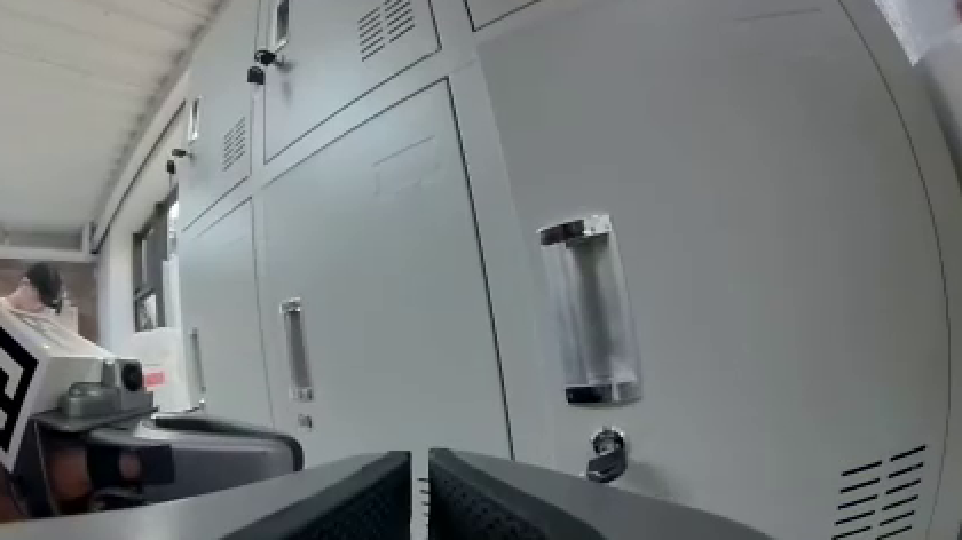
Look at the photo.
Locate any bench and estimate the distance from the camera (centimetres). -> no bench visible
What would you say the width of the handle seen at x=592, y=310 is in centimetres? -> 4.3 cm
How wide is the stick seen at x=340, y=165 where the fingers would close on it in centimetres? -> not in the image
